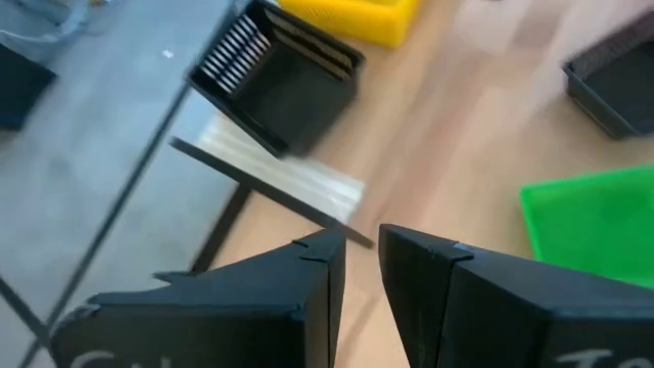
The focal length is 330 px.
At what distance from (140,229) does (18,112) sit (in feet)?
4.144

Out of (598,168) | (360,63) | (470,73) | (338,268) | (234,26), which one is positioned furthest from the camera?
(470,73)

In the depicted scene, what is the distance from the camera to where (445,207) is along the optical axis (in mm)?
423

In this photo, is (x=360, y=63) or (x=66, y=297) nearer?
(x=360, y=63)

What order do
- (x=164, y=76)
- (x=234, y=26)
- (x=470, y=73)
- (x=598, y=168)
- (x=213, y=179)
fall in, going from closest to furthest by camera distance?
(x=234, y=26), (x=598, y=168), (x=470, y=73), (x=213, y=179), (x=164, y=76)

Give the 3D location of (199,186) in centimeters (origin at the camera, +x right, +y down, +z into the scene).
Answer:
(-60.8, 0.1, 154.9)

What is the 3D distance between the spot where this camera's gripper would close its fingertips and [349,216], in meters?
0.197

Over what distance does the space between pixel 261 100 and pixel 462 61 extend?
297 millimetres

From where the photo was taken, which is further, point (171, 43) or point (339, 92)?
point (171, 43)

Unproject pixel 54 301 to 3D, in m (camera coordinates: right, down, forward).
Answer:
(-1.362, 0.569, 1.620)

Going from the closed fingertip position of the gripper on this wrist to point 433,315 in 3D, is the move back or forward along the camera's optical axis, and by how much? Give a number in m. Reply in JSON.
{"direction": "back", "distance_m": 0.045}

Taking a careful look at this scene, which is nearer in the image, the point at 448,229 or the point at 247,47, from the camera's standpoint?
the point at 247,47

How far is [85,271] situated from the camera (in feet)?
5.297

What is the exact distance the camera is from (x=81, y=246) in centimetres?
166.4

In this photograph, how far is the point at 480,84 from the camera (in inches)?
17.78

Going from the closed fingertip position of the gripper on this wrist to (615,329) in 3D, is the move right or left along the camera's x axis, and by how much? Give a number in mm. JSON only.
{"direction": "right", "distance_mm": 21}

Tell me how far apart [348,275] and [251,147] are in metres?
0.209

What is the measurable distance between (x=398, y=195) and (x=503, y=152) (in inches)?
5.64

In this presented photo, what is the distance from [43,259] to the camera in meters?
1.713

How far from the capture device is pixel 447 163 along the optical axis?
43.7 cm

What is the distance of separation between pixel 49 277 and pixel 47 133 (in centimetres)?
89.6

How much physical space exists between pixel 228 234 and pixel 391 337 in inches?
10.79

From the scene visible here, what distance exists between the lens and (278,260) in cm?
6.8

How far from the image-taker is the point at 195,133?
1.656 m

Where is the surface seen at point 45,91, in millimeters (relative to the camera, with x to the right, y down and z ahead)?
(-1813, -606, 2086)

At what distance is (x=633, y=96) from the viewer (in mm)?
390

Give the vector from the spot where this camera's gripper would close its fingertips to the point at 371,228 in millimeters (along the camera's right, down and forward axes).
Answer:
(46, 37, 335)
